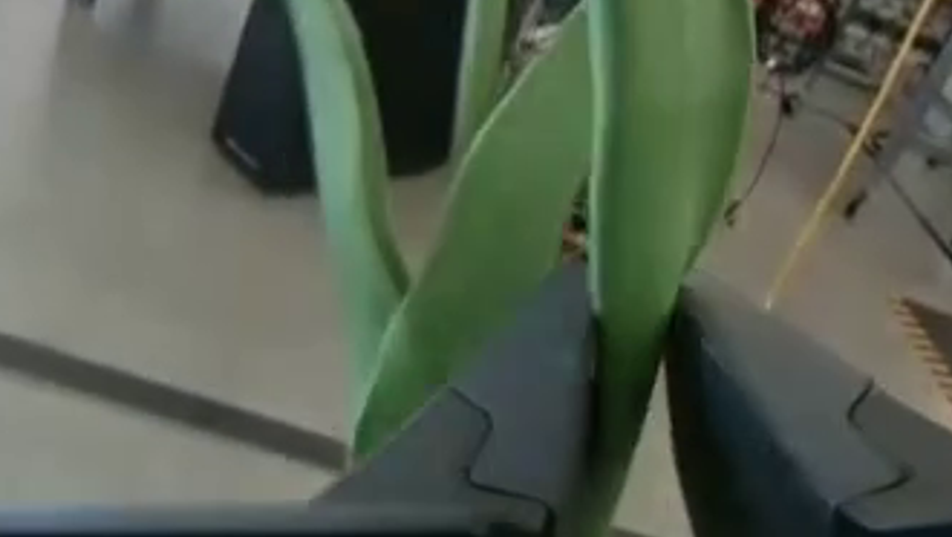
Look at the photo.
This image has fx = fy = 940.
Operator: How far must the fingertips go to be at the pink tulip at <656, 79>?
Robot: Roughly 31 mm.
